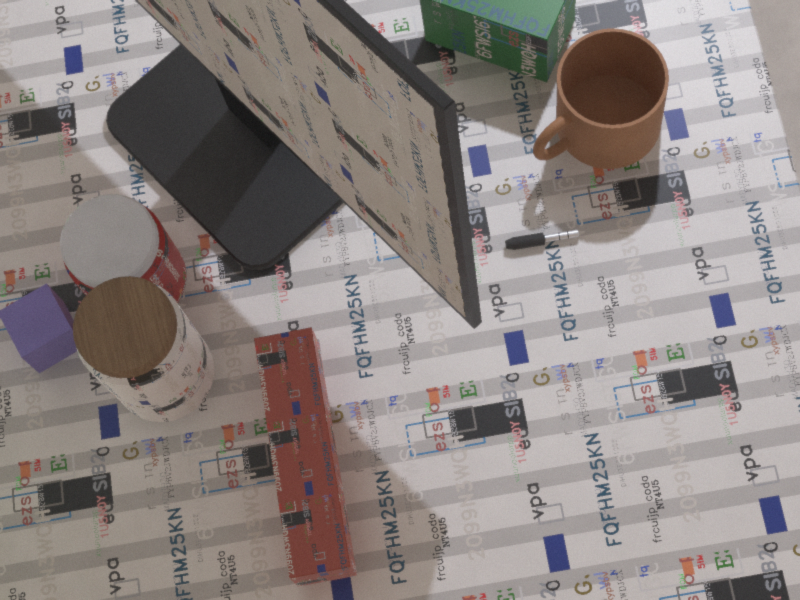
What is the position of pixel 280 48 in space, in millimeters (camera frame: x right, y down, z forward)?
(-77, -163, 973)

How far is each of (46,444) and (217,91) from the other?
13.65 inches

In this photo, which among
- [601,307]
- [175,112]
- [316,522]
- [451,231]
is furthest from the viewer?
[175,112]

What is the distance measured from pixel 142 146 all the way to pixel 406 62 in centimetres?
58.8

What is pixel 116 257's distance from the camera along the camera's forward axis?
1203mm

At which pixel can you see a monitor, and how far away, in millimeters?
(320, 116), 1025 millimeters

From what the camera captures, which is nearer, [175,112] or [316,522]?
[316,522]

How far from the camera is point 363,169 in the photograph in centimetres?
104.0

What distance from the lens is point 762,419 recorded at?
1.220m

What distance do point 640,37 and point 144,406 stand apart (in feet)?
1.667

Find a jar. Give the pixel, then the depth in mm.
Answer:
(120,245), 1206 mm

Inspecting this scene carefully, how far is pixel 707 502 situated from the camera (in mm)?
1203

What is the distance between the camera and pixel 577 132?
1.259 m

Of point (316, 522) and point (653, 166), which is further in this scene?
point (653, 166)

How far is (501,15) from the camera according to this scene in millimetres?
1273

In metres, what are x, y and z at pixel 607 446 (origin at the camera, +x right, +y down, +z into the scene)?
(0.169, 0.119, 1.225)

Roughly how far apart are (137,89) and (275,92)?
314 mm

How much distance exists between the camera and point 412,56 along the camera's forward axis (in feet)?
4.447

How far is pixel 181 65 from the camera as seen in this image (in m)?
1.362
